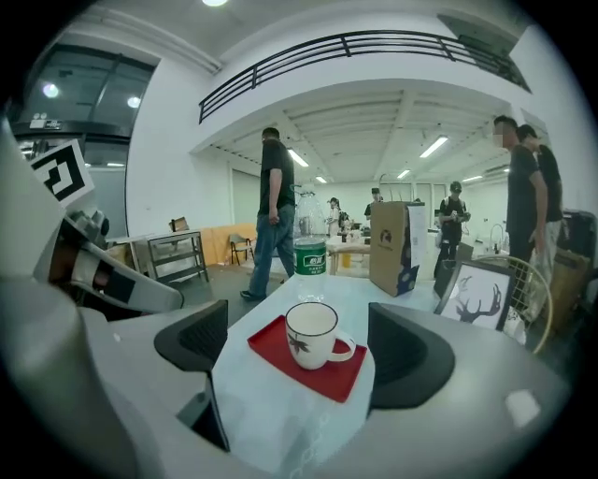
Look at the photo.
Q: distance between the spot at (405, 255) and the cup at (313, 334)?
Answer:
~32.3 centimetres.
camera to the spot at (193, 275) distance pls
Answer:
~215.8 centimetres.
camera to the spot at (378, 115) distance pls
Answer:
~171.6 centimetres.
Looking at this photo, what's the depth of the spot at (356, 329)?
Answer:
~25.5 centimetres.
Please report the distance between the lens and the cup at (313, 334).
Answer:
~15.6 centimetres.
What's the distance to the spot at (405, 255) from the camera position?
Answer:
~32.4 centimetres.
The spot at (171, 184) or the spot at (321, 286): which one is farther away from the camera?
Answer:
The spot at (171, 184).
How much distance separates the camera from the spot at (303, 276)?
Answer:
~35.2 centimetres.
